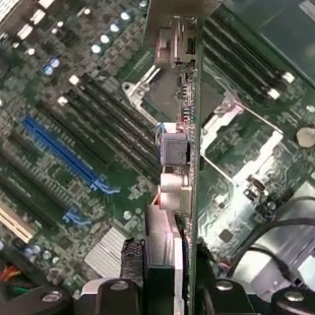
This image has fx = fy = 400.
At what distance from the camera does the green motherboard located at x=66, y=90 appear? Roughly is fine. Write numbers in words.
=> thirty-eight centimetres
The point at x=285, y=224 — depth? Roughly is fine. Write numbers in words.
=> thirty-six centimetres
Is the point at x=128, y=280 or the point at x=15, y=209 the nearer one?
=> the point at x=128, y=280
